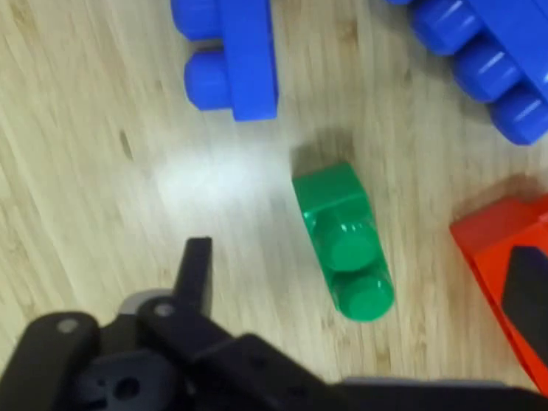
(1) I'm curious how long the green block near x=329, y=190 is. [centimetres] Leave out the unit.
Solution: 7.6
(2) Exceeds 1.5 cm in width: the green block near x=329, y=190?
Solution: Yes
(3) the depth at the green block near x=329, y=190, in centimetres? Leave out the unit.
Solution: 25.7
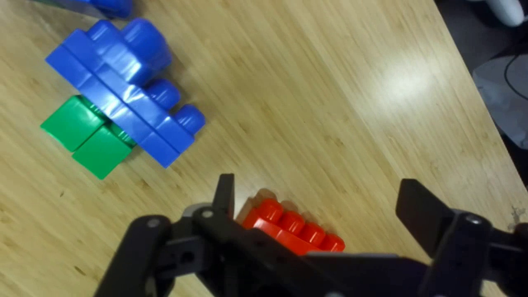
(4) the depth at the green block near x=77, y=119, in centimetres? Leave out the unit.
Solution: 24.2
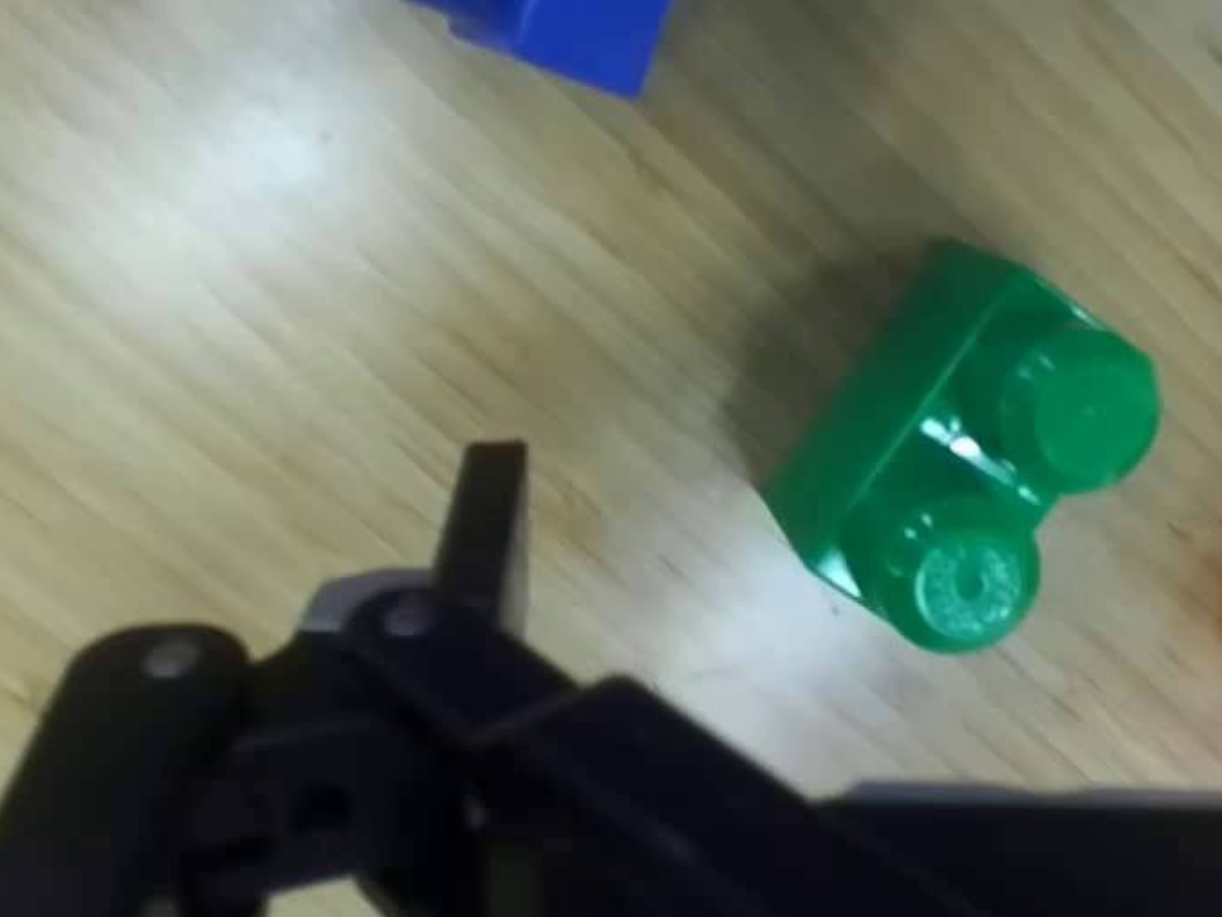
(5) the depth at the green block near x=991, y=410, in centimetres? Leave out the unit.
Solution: 21.2
